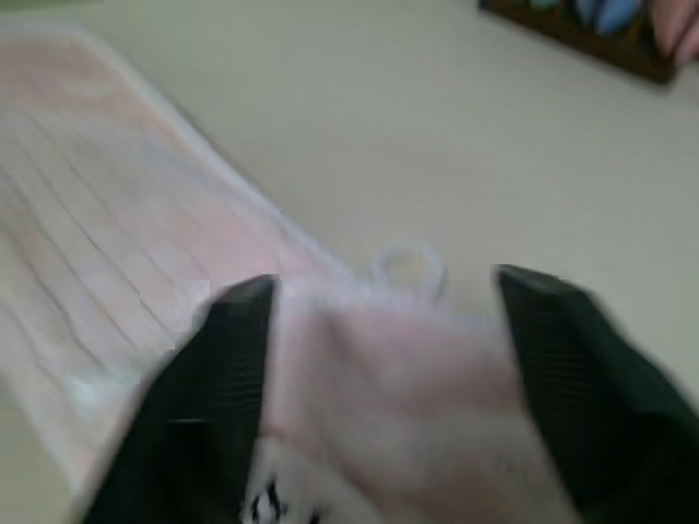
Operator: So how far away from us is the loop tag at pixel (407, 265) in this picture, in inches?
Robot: I'd say 7.3in.
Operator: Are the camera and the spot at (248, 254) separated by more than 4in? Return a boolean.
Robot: True
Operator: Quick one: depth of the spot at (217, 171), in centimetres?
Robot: 22.0cm from the camera.
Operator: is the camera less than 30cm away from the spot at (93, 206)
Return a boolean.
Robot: True
